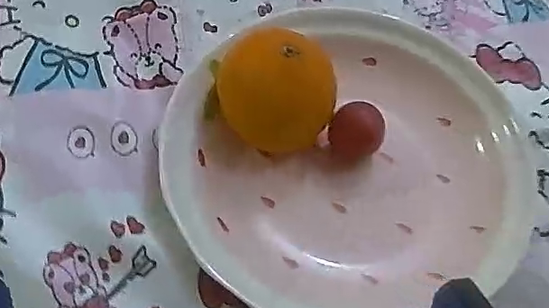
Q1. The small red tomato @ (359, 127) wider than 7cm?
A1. No

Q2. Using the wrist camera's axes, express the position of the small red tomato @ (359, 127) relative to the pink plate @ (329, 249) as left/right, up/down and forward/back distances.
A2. 1.8cm right, 6.0cm up, 1.5cm forward

